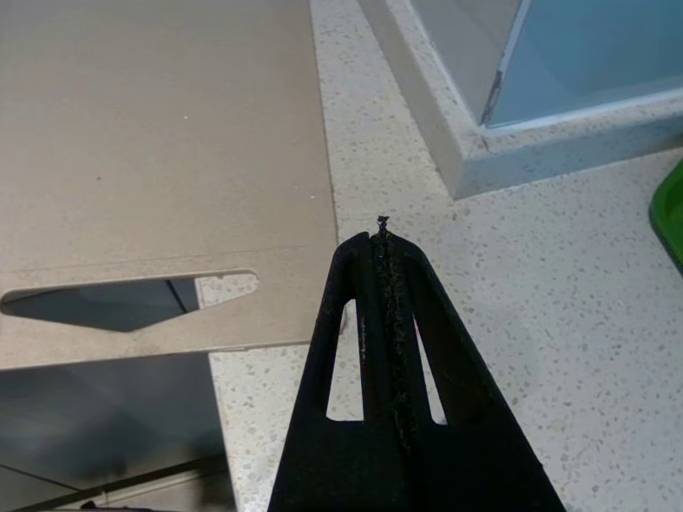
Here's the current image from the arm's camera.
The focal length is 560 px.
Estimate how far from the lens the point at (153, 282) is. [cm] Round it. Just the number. 33
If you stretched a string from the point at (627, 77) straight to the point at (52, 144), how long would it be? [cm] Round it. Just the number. 36
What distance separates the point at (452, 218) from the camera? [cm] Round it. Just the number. 35
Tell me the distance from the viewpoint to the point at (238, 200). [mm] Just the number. 352
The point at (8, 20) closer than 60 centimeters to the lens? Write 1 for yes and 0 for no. 1
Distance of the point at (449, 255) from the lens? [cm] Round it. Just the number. 34
